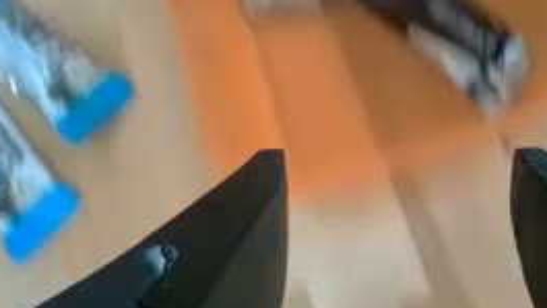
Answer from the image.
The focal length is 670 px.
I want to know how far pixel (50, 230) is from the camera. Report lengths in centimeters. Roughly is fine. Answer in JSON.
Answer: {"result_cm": 29}
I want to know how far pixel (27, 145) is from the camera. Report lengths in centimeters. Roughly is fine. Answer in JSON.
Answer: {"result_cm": 29}
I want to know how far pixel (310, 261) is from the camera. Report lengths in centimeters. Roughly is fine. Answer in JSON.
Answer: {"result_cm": 26}
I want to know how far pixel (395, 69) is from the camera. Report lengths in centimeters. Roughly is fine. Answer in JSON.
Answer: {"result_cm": 26}
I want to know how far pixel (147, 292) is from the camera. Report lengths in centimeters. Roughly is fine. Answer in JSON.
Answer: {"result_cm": 6}
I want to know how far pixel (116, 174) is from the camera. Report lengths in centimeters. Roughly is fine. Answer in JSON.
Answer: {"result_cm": 29}
